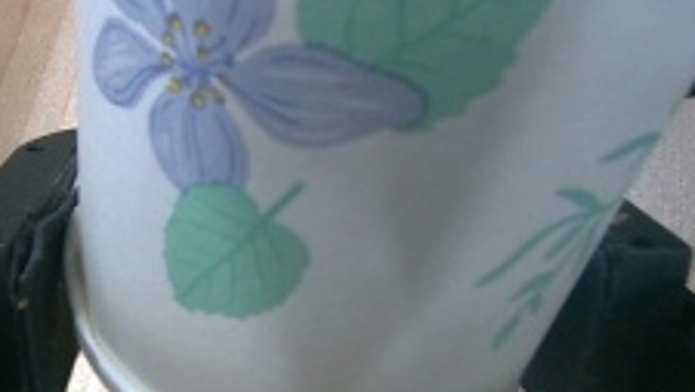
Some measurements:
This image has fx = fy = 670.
I want the one farther from the camera, the surface at (16, 140) or the surface at (359, 57). surface at (16, 140)
For this image, determine the depth of the flowered paper cup at (390, 128). Give it in millimeters. Leave out the unit. 43
Please tell me whether the surface at (350, 208) or the surface at (44, 270) is farther from the camera. surface at (44, 270)
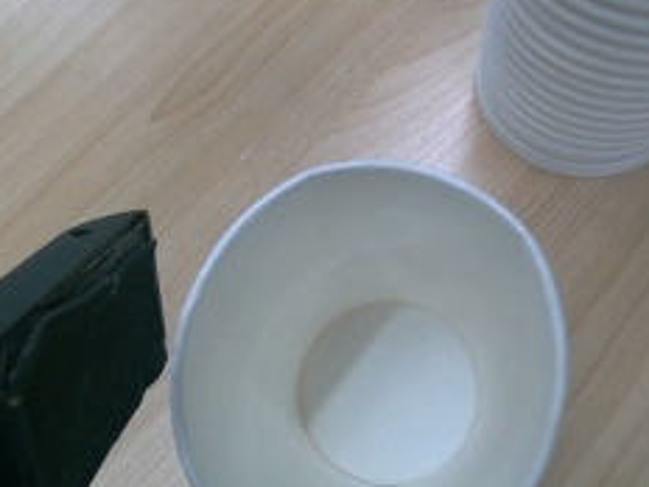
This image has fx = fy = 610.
I want the one farther from the camera, the surface at (54, 382) or the single cup at (370, 368). single cup at (370, 368)
For this image, determine the depth of the surface at (200, 160). Give it in millimeters. Leave out the unit. 217
Please tell me whether the surface at (555, 426) or the surface at (642, 258) is farther from the camera. surface at (642, 258)
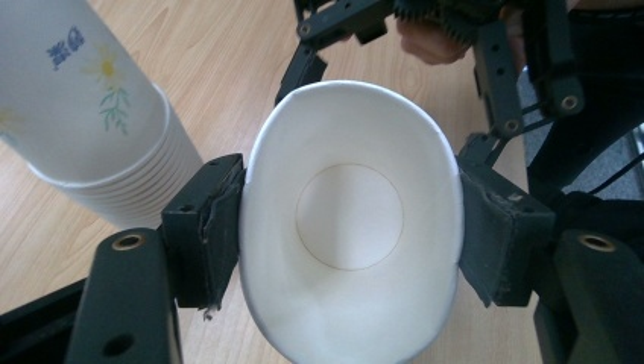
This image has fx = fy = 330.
I want the one farther from the camera, the surface at (438, 216) or the cup at (350, 220). cup at (350, 220)
For this image, determine the depth of the surface at (480, 167). Give it in millimeters. Leave out the unit. 94
Please tell me whether the surface at (224, 270) or the surface at (492, 65) is farther from the camera. surface at (492, 65)
